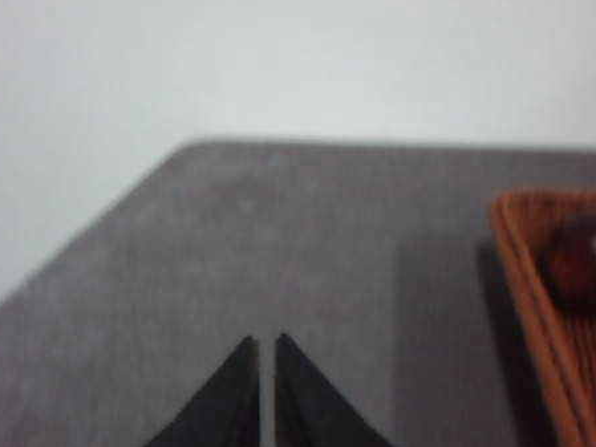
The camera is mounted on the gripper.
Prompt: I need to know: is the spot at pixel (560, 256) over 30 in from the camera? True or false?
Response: false

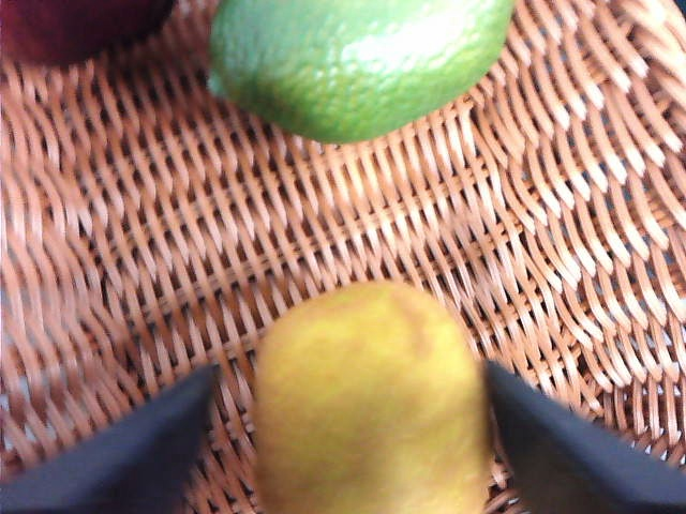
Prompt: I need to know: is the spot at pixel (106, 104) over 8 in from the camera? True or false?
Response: false

